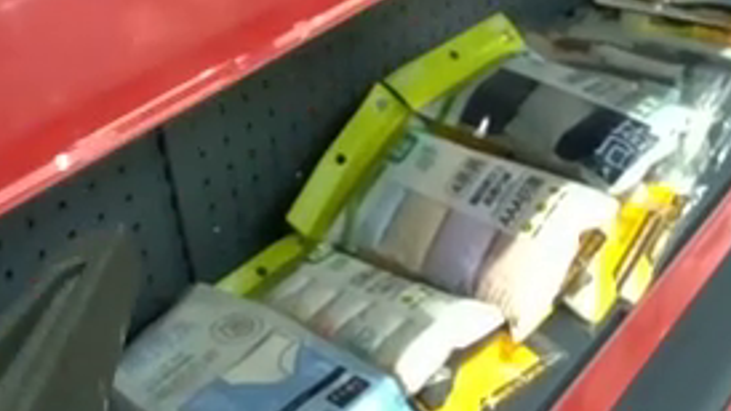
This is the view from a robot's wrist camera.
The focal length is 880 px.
Q1. Checking: how far is pixel (x=553, y=156) from my camera right now? Measure in inches. Leave out the unit.
A1. 27.4

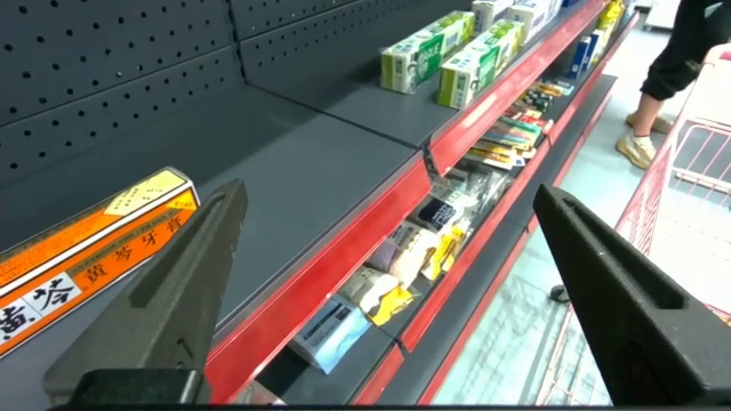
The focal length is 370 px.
Q2. Checking: how far is the orange-and-cream box near (x=85, y=257) from my camera right now? Measure in inches. Leave out the unit.
A2. 10.4

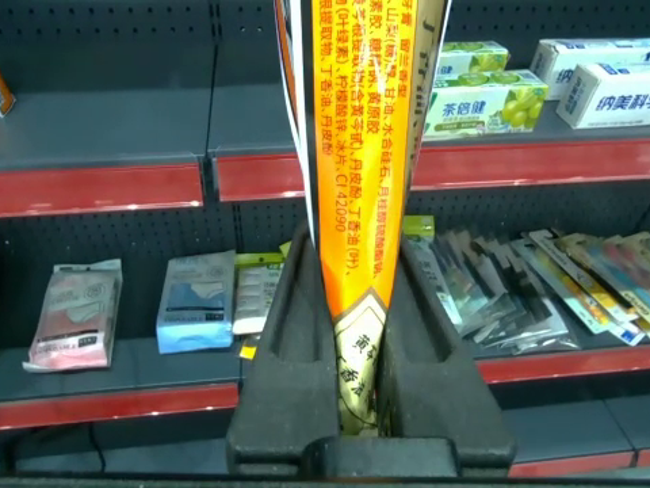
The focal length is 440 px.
Q3. Checking: how far is pixel (x=620, y=454) from my camera right now? Measure in inches. Leave out the unit.
A3. 41.1

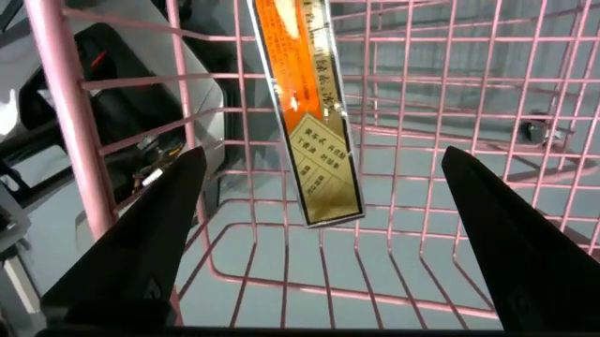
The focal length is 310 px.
Q4. Checking: how far is pixel (x=155, y=38) from my camera right now? Measure in inches. Leave out the unit.
A4. 22.5

